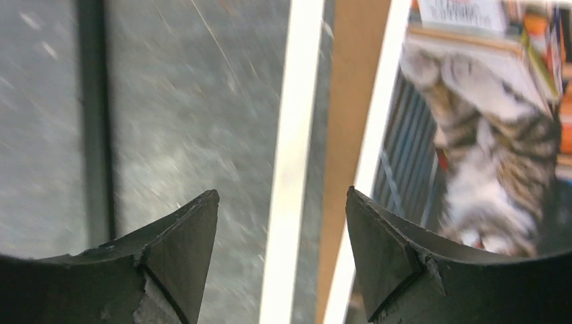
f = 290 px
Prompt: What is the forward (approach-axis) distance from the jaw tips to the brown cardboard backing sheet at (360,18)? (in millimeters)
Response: 156 millimeters

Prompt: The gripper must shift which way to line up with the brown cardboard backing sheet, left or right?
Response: Right

